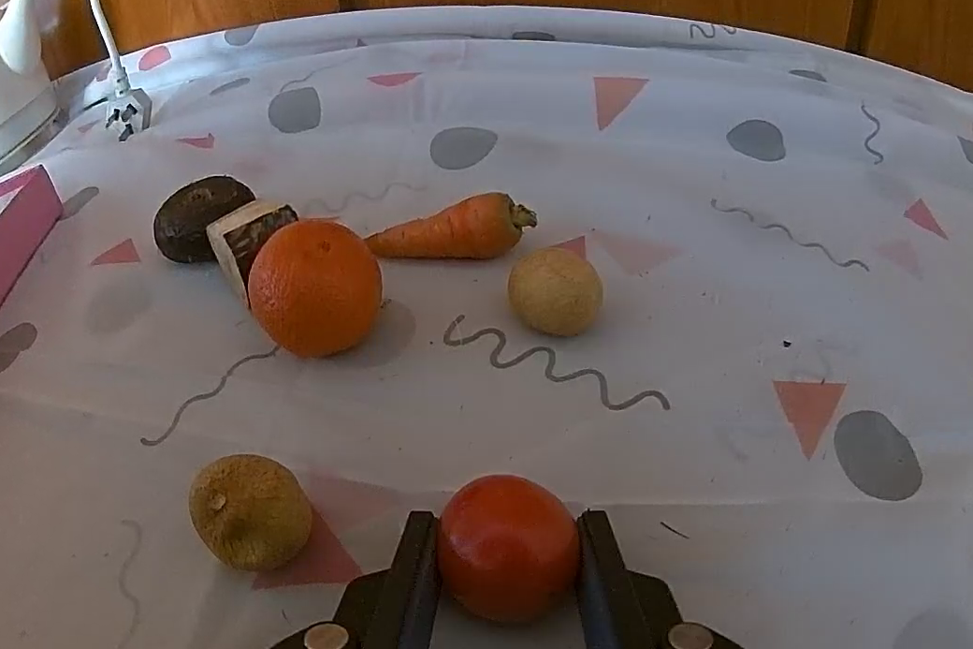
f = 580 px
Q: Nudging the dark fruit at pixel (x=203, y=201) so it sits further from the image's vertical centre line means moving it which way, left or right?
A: Left.
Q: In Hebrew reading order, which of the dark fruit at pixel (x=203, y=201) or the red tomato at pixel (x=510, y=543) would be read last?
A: The dark fruit.
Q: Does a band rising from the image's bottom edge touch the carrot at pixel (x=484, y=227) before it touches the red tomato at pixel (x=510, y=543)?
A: No.
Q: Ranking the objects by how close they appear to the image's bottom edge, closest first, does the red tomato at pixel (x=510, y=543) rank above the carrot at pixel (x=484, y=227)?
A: Yes.
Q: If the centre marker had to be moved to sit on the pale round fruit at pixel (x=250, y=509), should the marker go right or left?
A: Left.
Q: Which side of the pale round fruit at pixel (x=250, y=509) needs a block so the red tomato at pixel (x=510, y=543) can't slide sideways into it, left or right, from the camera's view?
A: Right.
